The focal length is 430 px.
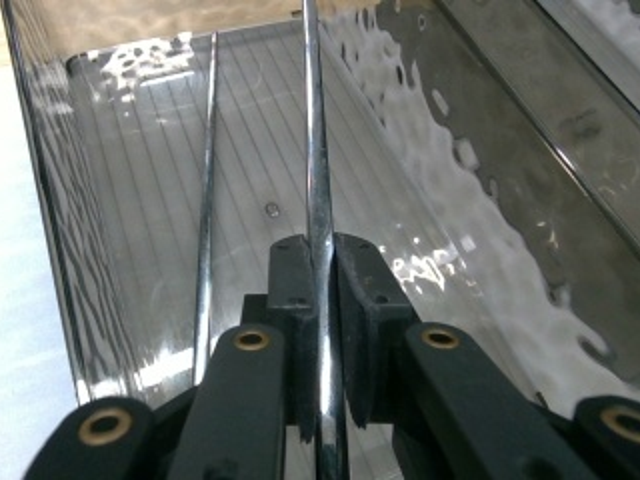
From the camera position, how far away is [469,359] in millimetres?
67

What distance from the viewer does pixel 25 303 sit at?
0.164 meters

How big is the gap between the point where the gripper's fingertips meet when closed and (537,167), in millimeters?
89

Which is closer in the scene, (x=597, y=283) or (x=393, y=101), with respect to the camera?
(x=597, y=283)

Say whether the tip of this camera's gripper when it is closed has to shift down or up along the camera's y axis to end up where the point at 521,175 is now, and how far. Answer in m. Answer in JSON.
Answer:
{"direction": "up", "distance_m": 0.030}

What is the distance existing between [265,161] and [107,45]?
11.6cm

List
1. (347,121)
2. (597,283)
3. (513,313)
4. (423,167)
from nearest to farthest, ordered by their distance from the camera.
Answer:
(597,283)
(513,313)
(423,167)
(347,121)

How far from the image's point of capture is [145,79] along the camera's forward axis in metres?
0.227

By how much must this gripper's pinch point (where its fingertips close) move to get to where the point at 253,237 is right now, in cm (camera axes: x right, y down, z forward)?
(-3.1, -0.8, 8.3)

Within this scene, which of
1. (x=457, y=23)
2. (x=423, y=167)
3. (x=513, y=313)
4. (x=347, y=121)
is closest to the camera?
(x=457, y=23)

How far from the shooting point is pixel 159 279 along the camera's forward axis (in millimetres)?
180

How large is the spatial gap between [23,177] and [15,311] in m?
0.066

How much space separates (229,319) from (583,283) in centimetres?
12.9

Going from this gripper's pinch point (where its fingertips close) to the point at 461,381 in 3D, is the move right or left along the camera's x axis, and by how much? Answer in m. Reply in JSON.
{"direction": "right", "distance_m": 0.019}

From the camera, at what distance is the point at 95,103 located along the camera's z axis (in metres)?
0.215

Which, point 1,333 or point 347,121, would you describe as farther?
point 347,121

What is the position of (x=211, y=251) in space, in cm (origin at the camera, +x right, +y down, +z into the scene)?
(-4.9, 0.5, 19.0)

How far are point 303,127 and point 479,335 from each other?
0.132 meters

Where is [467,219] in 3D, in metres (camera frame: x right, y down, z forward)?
(0.063, -0.009, 0.195)

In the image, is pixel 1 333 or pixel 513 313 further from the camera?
pixel 513 313

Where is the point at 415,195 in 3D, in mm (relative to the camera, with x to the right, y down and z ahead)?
(46, -22, 219)

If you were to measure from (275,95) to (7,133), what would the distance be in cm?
13.7

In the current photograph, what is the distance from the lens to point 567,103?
18.0 cm

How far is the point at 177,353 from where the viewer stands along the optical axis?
168 mm

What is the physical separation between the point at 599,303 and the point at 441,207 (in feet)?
0.257

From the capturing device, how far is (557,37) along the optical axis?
0.176 metres

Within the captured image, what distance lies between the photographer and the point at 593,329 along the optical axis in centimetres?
15.3
